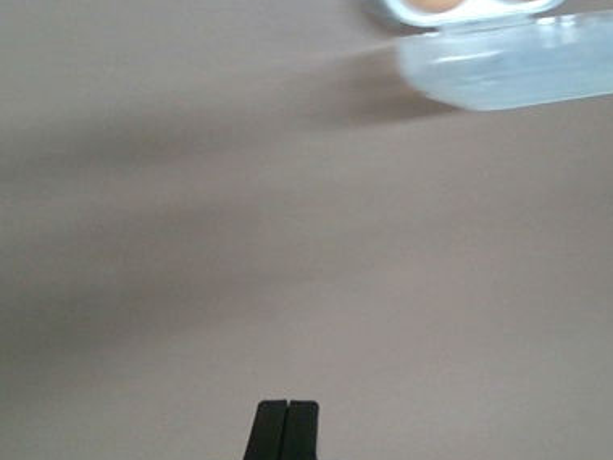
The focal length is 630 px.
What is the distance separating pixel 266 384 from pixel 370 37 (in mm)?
223

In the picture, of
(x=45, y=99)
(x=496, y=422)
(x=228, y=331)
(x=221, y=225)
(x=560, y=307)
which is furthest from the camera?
(x=496, y=422)

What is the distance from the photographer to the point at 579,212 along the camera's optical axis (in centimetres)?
38.8

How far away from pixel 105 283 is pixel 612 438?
0.38 meters

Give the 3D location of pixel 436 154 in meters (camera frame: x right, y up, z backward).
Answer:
(0.076, 0.045, -0.362)

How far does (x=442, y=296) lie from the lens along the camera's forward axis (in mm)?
397

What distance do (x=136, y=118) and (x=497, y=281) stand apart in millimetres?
241

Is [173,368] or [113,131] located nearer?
[113,131]

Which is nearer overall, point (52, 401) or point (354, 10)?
point (354, 10)

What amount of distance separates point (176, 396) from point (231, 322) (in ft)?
0.20

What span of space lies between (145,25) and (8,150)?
9.9 centimetres

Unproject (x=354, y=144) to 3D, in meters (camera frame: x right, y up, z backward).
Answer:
(0.027, 0.049, -0.354)

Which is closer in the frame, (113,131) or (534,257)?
(113,131)

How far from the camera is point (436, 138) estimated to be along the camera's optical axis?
1.175ft

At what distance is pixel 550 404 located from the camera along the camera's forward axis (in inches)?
17.36

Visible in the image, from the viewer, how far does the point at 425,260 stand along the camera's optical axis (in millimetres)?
386

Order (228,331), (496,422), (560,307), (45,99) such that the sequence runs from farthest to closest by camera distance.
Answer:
(496,422), (560,307), (228,331), (45,99)

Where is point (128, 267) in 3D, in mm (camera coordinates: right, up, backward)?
(-102, -21, -364)

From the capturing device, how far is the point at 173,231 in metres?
0.36

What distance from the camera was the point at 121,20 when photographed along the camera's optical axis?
315 mm

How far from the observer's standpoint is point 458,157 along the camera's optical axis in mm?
364

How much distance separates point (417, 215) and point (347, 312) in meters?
0.07

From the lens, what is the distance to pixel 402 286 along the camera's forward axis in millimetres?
391
